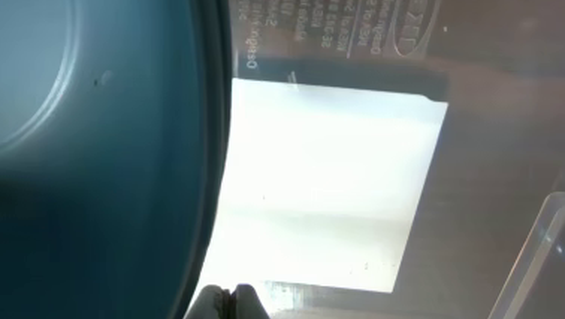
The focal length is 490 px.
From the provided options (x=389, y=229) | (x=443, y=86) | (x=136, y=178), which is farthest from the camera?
(x=389, y=229)

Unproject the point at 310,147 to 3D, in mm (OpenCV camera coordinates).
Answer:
(8, -4, 147)

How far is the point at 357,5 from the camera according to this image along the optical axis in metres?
0.13

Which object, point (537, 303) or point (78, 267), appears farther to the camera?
point (537, 303)

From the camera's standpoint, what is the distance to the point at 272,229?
6.37 inches

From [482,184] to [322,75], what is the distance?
0.202 feet

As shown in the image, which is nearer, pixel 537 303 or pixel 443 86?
pixel 443 86

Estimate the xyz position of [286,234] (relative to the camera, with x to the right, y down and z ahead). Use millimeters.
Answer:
(1, 25, 163)

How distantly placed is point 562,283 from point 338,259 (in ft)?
0.25

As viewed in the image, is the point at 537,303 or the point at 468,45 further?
the point at 537,303

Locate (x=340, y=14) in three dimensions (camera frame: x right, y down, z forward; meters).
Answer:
(0.015, -0.038, 0.128)

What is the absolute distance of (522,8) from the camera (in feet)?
0.42

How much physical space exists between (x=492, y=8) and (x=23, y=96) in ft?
0.42

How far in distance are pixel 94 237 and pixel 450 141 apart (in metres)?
0.10

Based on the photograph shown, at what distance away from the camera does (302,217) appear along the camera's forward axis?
0.524 ft

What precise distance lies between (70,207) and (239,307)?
67mm

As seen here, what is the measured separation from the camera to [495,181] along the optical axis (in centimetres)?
15.5

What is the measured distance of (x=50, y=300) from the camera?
0.12 m

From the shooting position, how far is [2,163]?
0.13m

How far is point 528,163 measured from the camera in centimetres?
15.3

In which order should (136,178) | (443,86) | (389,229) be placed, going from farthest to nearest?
(389,229), (443,86), (136,178)

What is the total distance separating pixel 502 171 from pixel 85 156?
0.12 metres

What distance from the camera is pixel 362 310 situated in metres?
0.18
